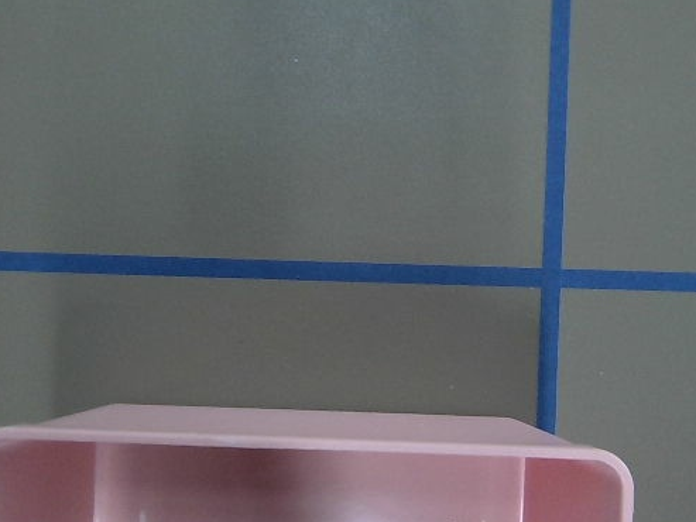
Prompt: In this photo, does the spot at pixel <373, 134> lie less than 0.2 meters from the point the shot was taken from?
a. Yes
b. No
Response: b

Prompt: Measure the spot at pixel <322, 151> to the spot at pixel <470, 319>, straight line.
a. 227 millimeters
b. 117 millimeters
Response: b

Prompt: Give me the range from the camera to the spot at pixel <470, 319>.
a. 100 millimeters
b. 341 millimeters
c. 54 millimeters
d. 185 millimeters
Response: b

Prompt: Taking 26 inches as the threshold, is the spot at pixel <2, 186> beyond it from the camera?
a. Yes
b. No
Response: b

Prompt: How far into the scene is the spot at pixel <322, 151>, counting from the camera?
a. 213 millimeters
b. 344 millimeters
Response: b

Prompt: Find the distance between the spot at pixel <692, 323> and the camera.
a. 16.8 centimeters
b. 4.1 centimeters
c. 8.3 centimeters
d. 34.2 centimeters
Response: d

